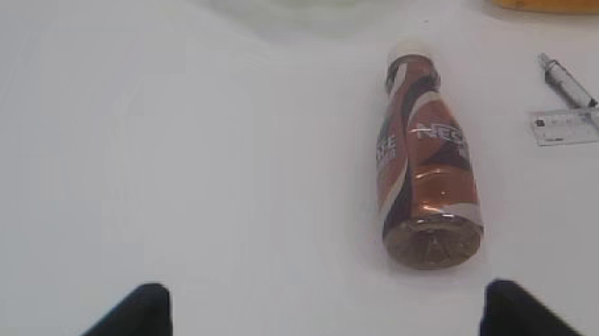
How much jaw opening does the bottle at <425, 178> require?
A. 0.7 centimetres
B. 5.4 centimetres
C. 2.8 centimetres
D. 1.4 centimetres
B.
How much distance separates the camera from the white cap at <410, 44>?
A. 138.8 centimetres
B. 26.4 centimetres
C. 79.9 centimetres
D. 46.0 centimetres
D.
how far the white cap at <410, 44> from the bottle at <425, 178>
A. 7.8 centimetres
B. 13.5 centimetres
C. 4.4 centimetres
B.
